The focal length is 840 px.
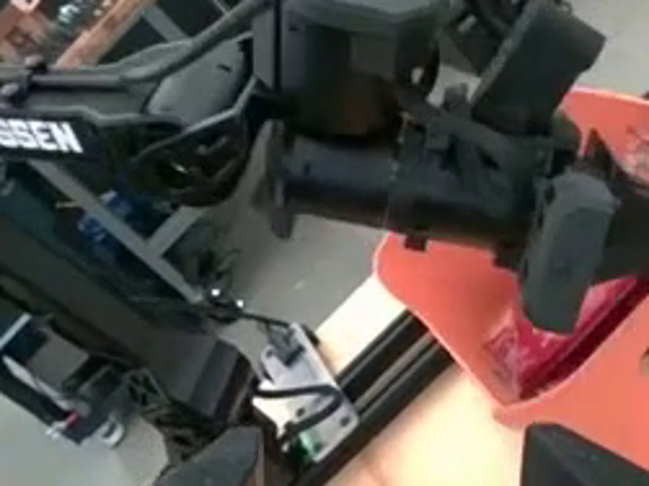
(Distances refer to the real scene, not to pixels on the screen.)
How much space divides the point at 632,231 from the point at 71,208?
246.6 centimetres

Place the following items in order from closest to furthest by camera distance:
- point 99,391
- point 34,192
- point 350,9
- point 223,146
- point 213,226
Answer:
point 350,9 < point 223,146 < point 34,192 < point 99,391 < point 213,226

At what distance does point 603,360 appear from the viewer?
1.261 feet

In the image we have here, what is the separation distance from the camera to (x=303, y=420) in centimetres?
64.6

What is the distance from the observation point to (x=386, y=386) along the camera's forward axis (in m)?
0.67

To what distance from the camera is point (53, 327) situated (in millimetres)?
567

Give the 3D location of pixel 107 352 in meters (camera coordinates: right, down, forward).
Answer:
(-0.152, 0.077, 0.577)

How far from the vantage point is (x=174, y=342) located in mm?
600

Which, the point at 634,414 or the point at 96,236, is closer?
the point at 634,414

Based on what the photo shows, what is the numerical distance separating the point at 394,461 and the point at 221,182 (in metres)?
0.33

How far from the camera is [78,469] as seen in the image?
111.82 inches

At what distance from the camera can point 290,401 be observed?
706mm

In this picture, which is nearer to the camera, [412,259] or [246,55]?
[246,55]

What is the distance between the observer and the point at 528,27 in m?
0.35

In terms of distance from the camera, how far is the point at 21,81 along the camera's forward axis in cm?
43.8

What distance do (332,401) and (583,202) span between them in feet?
1.35

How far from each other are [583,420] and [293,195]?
0.17m

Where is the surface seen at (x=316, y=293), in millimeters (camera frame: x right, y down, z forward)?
(-25, 159, 2587)

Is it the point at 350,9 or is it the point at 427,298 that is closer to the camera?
the point at 350,9

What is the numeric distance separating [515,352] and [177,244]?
2664 millimetres

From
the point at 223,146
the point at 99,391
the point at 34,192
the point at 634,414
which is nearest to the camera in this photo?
the point at 223,146

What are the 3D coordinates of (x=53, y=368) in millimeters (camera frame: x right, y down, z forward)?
(-924, 428, 2799)

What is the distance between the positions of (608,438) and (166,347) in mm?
319
